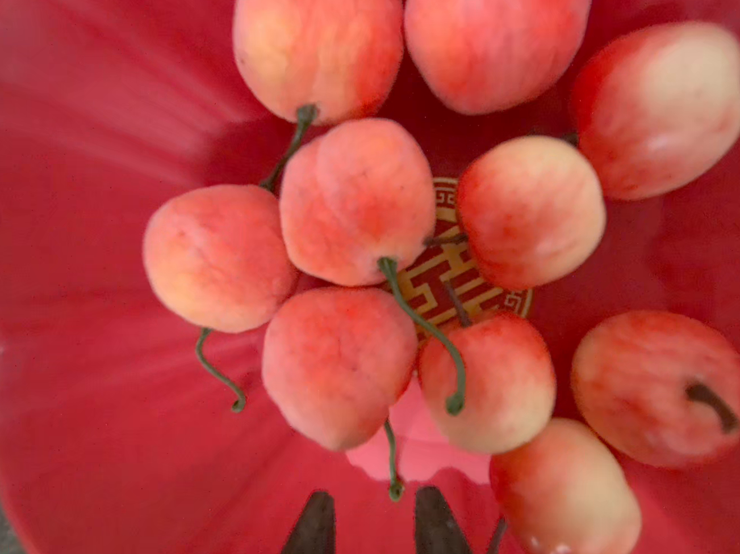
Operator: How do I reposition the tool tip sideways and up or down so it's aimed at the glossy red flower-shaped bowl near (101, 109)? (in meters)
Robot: Left 0.079 m, up 0.083 m
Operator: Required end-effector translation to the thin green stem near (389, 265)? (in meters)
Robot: Right 0.003 m, up 0.051 m, forward 0.025 m
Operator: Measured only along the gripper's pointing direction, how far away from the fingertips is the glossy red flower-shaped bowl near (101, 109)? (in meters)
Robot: 0.056 m
